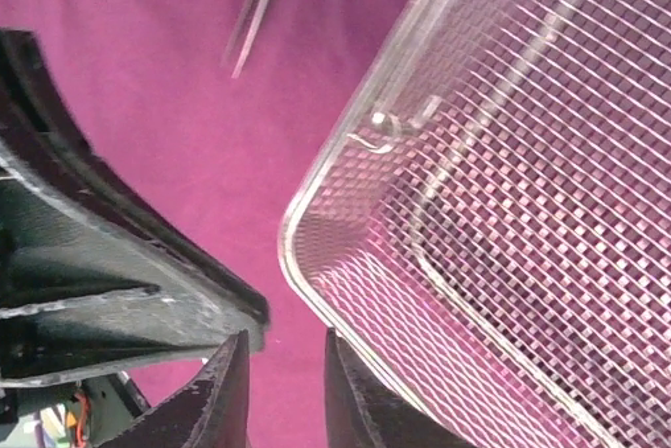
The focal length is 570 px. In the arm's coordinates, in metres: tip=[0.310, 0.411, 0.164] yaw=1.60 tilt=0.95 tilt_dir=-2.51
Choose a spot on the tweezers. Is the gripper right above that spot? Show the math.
Tweezers: at (256, 5)
Going straight down, the gripper lands at: (480, 278)
Offset right in the image ≈ -0.129 m
Offset up in the image ≈ 0.140 m
Image right, in the arm's axes = (cos(yaw), sin(yaw)) = (cos(1.60), sin(1.60)) = (-0.029, 1.000)
Image up, in the arm's axes = (-sin(yaw), cos(yaw)) = (-1.000, -0.029)
Move = offset right × image right + offset up × image up = -0.129 × (-0.029, 1.000) + 0.140 × (-1.000, -0.029) = (-0.136, -0.133) m
New position = tip + move = (0.310, 0.411) + (-0.136, -0.133) = (0.174, 0.278) m
Length of the move = √((-0.136)² + (-0.133)²) = 0.190 m
Lined up (within 0.02 m)? 0.190 ≥ 0.02, so no
